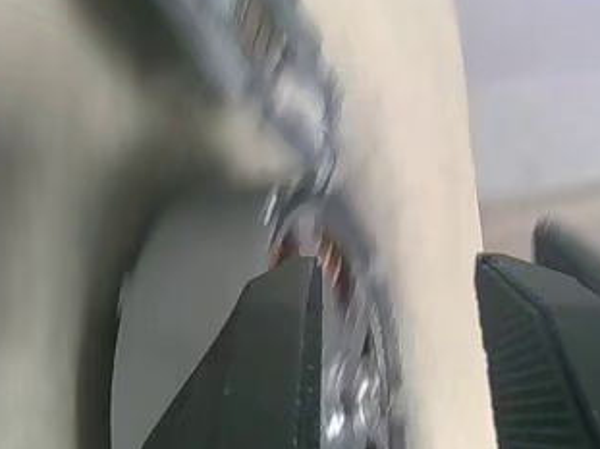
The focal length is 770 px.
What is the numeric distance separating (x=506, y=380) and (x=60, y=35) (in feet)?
0.283

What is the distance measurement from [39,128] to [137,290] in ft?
0.100

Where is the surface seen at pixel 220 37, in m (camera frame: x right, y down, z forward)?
(-0.014, -0.034, 0.138)

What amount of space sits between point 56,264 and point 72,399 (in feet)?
0.067

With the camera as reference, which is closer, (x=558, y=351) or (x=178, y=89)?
(x=558, y=351)

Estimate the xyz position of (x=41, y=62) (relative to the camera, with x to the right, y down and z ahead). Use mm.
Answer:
(-40, -25, 117)

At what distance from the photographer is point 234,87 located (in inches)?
5.76

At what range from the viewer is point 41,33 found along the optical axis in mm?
118

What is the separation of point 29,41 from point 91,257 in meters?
0.035

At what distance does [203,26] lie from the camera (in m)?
0.136

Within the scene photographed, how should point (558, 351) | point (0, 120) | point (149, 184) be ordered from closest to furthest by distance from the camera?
point (558, 351) < point (0, 120) < point (149, 184)

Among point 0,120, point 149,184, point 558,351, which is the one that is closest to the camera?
point 558,351

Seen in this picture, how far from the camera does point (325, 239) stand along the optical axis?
0.542 ft

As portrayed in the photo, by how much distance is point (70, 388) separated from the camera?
0.115 meters

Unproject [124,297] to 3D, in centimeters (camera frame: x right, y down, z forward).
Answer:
(-2.9, 1.2, 12.7)

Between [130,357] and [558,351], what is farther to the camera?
[130,357]

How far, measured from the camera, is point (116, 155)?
0.439 feet

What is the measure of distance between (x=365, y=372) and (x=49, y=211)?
0.094 meters

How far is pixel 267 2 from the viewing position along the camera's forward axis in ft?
0.489

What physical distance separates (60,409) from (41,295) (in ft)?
0.056

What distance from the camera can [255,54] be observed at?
0.146 metres

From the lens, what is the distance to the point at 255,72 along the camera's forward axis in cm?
14.7

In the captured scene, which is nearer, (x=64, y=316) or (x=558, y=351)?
(x=558, y=351)
